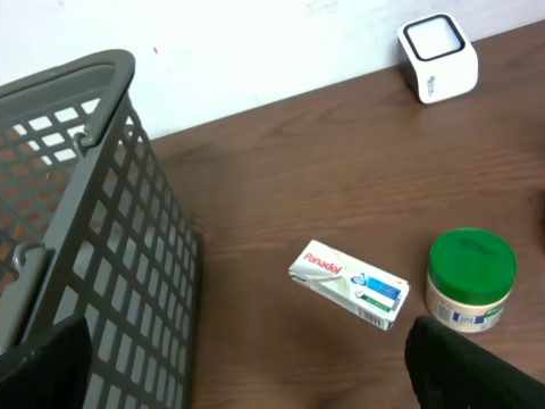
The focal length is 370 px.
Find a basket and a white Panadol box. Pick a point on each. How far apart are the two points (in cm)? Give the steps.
Basket: pixel (25, 182), depth ≈ 45.2 cm
White Panadol box: pixel (355, 284), depth ≈ 38.7 cm
Difference in the image plane ≈ 40.4 cm
Depth difference = 45.2 − 38.7 = 6.5 cm
Distance = √(difference in the image plane² + depth difference²) = √(40.4² + 6.5²) = 40.9 cm
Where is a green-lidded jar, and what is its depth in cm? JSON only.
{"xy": [471, 266], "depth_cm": 30.7}
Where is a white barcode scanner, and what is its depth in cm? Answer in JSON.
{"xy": [439, 58], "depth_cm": 54.0}
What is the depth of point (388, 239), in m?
0.45
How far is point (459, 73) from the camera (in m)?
0.54
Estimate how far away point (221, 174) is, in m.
0.62
